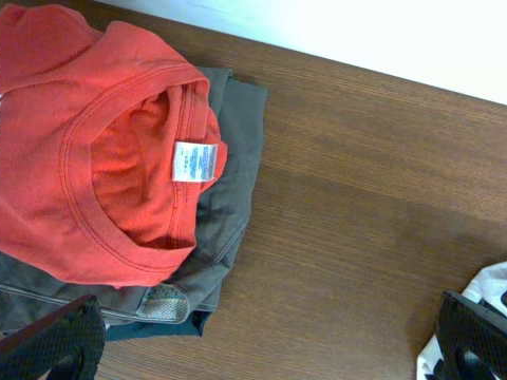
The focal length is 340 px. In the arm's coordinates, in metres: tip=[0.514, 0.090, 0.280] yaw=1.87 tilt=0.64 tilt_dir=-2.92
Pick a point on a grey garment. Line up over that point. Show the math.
Grey garment: at (19, 286)
Spot straight below the gripper: (255, 267)
Offset right in the picture ≈ -0.204 m
Offset up in the picture ≈ -0.017 m
Picture right, in the arm's axes = (cos(yaw), sin(yaw)) = (cos(1.87), sin(1.87)) = (-0.295, 0.956)
Picture up, in the arm's axes = (-sin(yaw), cos(yaw)) = (-0.956, -0.295)
Move = offset right · picture right + offset up · picture up = -0.204 · (-0.295, 0.956) + (-0.017) · (-0.956, -0.295) = (0.076, -0.190) m
Goal = tip + move = (0.514, 0.090) + (0.076, -0.190) = (0.590, -0.100) m
Distance to move = √(0.076² + (-0.190)²) = 0.205 m
Lined up to begin with (within 0.02 m)? 0.205 ≥ 0.02, so no
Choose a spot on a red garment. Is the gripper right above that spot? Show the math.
Red garment: at (56, 188)
Spot straight below the gripper: (255, 267)
Offset right in the picture ≈ -0.164 m
Offset up in the picture ≈ 0.064 m
Picture right, in the arm's axes = (cos(yaw), sin(yaw)) = (cos(1.87), sin(1.87)) = (-0.295, 0.956)
Picture up, in the arm's axes = (-sin(yaw), cos(yaw)) = (-0.956, -0.295)
Move = offset right · picture right + offset up · picture up = -0.164 · (-0.295, 0.956) + 0.064 · (-0.956, -0.295) = (-0.013, -0.176) m
Goal = tip + move = (0.514, 0.090) + (-0.013, -0.176) = (0.501, -0.086) m
Distance to move = √((-0.013)² + (-0.176)²) = 0.176 m
Lined up (within 0.02 m)? 0.176 ≥ 0.02, so no
